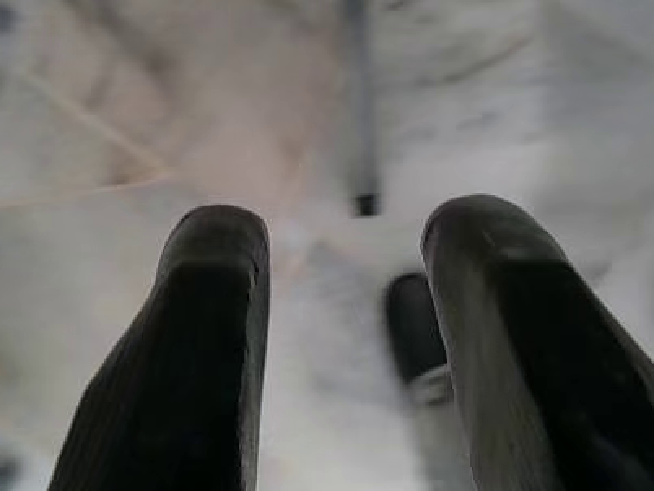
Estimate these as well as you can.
> What depth would a depth sensor at the camera report for the surface at x=61, y=150? A rough figure will do. Write numbers in words.
Twenty-six inches
> depth from camera for the surface at x=31, y=181
A rough figure will do. Write numbers in words.
Twenty-six inches
> Would you say the surface at x=300, y=402 sits under 50 inches away from the camera? Reply YES or NO.
YES
> What's the distance from my viewpoint to the surface at x=75, y=88? A rough figure will do. Write numbers in words.
Twenty-five inches
> From the viewpoint of this shot, is the surface at x=589, y=247 under 38 inches away? Reply YES or NO.
YES
> between the surface at x=583, y=296 and the surface at x=523, y=124 which is further from camera
The surface at x=523, y=124
